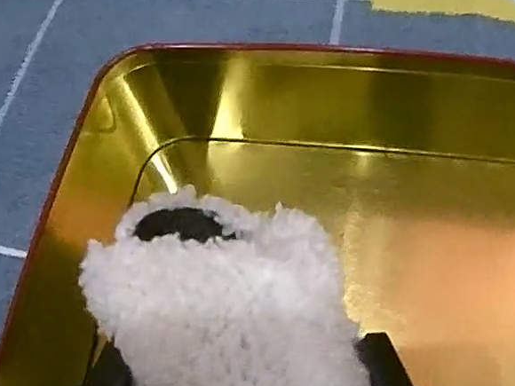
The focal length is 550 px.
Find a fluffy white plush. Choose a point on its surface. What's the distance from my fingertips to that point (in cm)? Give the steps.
Where the fingertips would meet: pixel (246, 337), depth ≈ 13.1 cm
Fluffy white plush: pixel (235, 335), depth ≈ 10.1 cm
Ahead = object depth − fingertip depth = 10.1 − 13.1 = -3.0 cm
Right of the fingertips ≈ -0.2 cm
Down from the fingertips ≈ -0.8 cm
Total distance = √(ahead² + right² + down²) = √((-3.0)² + (-0.2)² + (-0.8)²) = 3.1 cm
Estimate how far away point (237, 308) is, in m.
0.103
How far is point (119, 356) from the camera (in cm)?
10.2
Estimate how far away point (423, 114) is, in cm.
14.8
